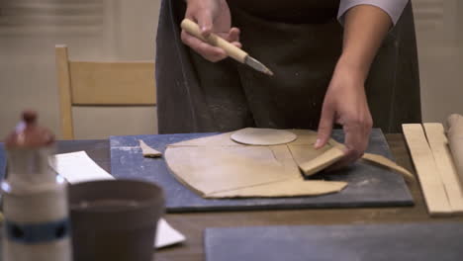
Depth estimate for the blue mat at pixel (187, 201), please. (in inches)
69.5 in.
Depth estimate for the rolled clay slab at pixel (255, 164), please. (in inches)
75.6 in.
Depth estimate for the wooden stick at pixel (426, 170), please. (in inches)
74.4 in.
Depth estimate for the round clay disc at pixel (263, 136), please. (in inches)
82.3 in.
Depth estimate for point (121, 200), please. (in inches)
56.6 in.
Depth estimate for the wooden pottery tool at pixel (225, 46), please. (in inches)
77.9 in.
